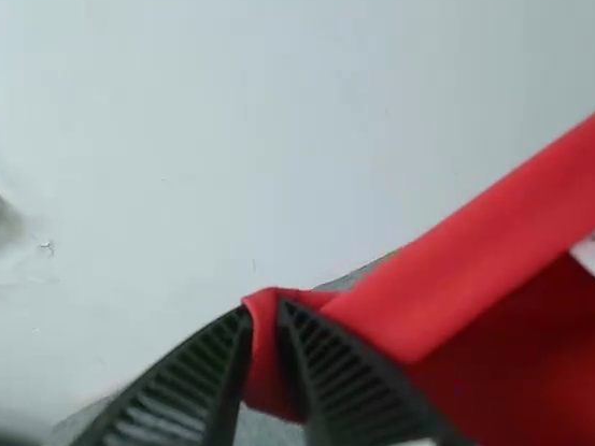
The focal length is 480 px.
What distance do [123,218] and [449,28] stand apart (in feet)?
1.207

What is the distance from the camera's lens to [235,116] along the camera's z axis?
18.27 inches

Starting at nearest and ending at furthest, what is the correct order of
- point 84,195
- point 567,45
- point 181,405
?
point 181,405
point 567,45
point 84,195

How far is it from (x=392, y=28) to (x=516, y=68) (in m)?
0.120

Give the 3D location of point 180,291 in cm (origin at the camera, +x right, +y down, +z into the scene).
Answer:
(-13.4, 7.9, 55.6)

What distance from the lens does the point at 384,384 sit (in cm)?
9.3

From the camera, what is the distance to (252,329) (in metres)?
0.122

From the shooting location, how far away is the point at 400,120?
1.526 ft

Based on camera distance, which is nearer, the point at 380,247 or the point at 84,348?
the point at 380,247

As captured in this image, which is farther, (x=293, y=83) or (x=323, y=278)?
(x=323, y=278)

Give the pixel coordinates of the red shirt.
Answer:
(471,278)

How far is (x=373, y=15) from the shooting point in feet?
1.401

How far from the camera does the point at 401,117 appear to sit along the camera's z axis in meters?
0.463

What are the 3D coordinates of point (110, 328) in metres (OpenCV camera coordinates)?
(-0.223, 0.126, 0.581)

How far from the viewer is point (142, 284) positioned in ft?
1.805

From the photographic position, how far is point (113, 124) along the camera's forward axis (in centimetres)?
46.7
